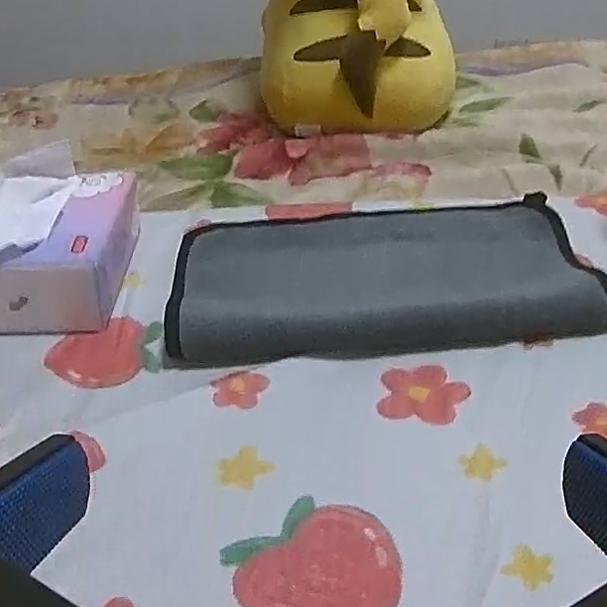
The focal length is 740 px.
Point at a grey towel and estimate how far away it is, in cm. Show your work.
Position in the image: (448, 276)
Opposite edges: (168, 303), (581, 263)
Size in pixels = sqrt((581 - 168)**2 + (303 - 263)**2) = 415 px
Actual size ~ 30.1 cm
Distance from the camera = focal length * actual size / size in pixels = 740 * 30.1 / 415 = 53.7 cm
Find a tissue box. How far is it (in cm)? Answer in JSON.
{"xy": [62, 285], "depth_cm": 46.6}
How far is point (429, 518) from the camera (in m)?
0.34
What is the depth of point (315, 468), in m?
0.38
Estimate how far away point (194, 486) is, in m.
0.36
